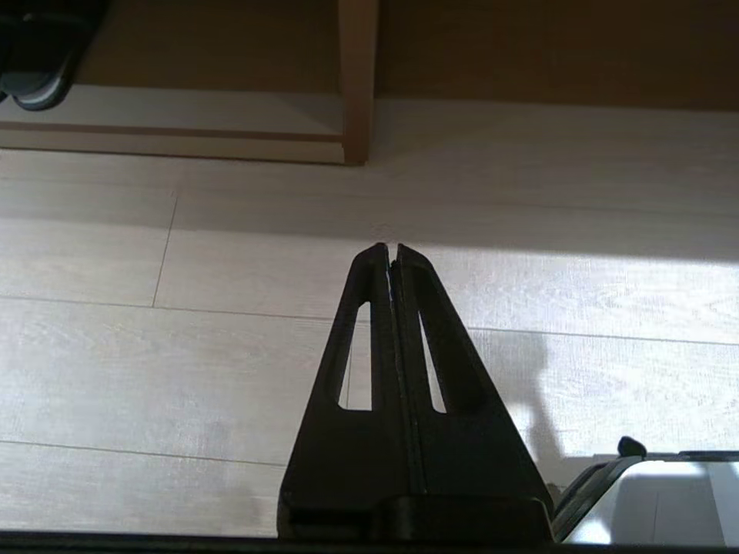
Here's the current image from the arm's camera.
What's the depth of point (122, 133) in this frame? [inches] Round it. Answer: 29
Need depth of point (11, 280) from the camera. [inches] Round it. Answer: 28
Can you estimate how far point (53, 366) is from point (404, 69)? [inches] Round it. Answer: 28
Give me the range from the camera to point (404, 69). [inches] Round it. Answer: 34
Note to self: check how much farther point (672, 76) is from the camera than point (53, 366). [inches] Round it. Answer: 7
I want to know how far point (706, 145) is from the camera. [inches] Round it. Answer: 32
